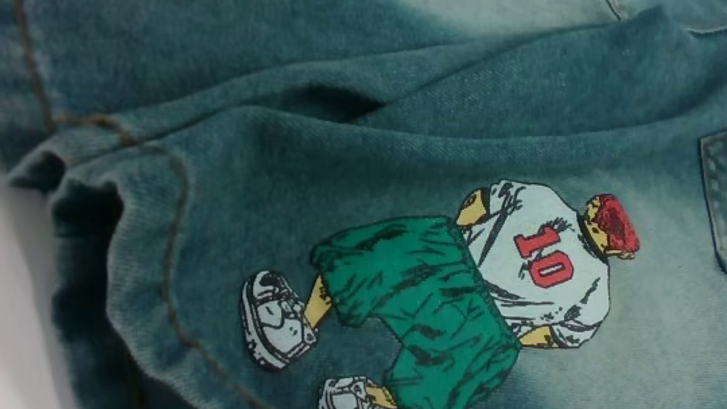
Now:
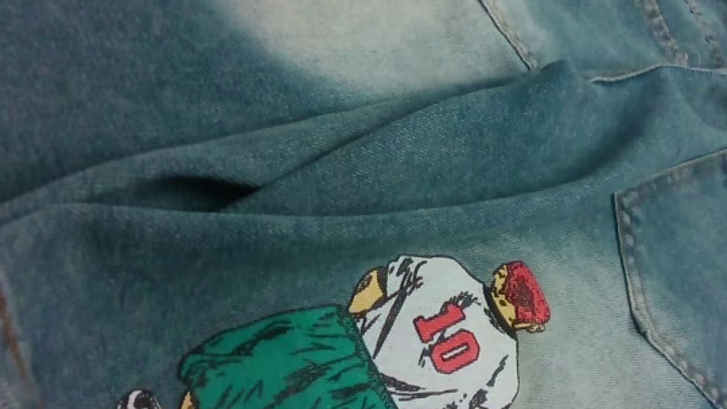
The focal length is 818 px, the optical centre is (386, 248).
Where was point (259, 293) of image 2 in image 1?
[380, 199]
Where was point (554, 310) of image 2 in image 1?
[643, 242]
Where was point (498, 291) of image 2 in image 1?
[591, 219]
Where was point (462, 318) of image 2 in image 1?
[557, 240]
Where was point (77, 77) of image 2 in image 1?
[226, 1]
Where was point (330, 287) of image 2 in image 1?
[439, 200]
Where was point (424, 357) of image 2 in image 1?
[524, 270]
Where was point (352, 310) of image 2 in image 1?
[459, 222]
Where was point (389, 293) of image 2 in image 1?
[492, 212]
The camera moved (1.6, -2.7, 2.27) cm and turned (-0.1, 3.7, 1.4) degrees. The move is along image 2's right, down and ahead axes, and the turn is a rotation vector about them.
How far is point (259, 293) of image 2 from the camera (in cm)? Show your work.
In image 1: (380, 199)
Lens distortion: small
Corrected for the turn = (380, 199) rotated by (0.1, -3.7, -1.4) degrees = (326, 198)
Disparity in y = 198 − 293 = -95 px
Pixels from centre = 198 − 248 = -50 px
Depth = (focal length × move down − pixels from centre × move ahead) / disparity = (818 × (-2.7) − (-50) × 2.27) / (-95) = (-2208.6 − (-113.5)) / (-95) = -2095.1 / (-95) = 22.1 cm
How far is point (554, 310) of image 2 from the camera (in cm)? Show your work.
In image 1: (643, 242)
Lens distortion: small
Corrected for the turn = (643, 242) rotated by (0.1, -3.7, -1.4) degrees = (586, 235)
Disparity in y = 235 − 310 = -75 px
Pixels from centre = 235 − 248 = -13 px
Depth = (focal length × move down − pixels from centre × move ahead) / disparity = (818 × (-2.7) − (-13) × 2.27) / (-75) = (-2208.6 − (-29.51)) / (-75) = -2179.09 / (-75) = 29.1 cm
